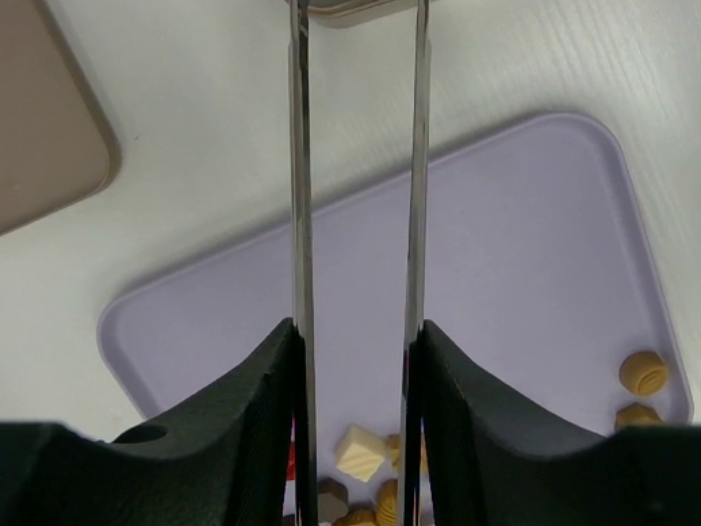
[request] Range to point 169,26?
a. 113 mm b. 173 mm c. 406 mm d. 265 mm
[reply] d
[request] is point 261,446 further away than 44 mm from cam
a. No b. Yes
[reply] b
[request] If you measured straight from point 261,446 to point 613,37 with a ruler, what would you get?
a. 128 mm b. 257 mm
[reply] b
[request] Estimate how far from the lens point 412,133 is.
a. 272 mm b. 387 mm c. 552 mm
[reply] a
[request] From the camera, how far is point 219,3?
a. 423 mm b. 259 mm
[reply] b
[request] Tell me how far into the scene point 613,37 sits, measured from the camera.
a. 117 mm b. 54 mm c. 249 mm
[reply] c
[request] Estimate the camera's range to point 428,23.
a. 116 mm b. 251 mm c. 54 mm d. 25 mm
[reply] b
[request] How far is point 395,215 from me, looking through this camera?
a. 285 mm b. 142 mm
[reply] a
